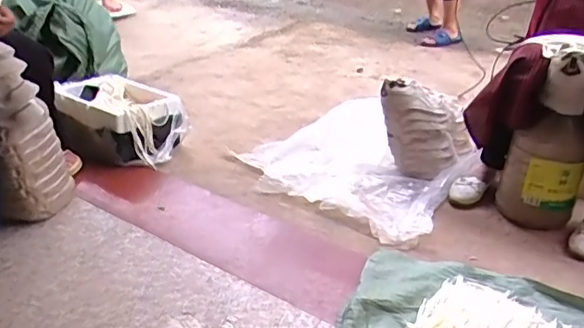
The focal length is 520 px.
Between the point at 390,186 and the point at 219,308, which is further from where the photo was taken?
the point at 390,186

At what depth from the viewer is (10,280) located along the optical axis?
3.945ft

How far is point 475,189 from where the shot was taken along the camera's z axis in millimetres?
1606

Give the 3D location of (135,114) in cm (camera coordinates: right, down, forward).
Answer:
(-47.8, -15.3, 158.8)

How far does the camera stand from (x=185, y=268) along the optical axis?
1.22m

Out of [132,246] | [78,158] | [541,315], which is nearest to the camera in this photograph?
[541,315]

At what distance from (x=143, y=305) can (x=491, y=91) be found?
1.08 m

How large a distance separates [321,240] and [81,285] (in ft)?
1.89

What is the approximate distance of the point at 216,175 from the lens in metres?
1.60

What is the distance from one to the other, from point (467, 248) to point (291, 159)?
0.60 metres

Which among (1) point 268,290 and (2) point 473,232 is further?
(2) point 473,232

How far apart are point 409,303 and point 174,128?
0.97 metres

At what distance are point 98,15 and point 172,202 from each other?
1.06 meters

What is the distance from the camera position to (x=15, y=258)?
1.27 metres

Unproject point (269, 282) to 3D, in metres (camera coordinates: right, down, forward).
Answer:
(-0.051, 0.268, 1.179)

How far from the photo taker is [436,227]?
1.44 metres

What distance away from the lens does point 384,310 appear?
1.09 meters

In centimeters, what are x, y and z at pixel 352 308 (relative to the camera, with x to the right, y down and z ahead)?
(12.5, 30.0, 108.2)

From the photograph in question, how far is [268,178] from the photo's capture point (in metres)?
1.55

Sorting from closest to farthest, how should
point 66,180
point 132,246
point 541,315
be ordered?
point 541,315, point 132,246, point 66,180

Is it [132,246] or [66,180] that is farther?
[66,180]

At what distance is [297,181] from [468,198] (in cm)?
53.1

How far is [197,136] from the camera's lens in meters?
1.86
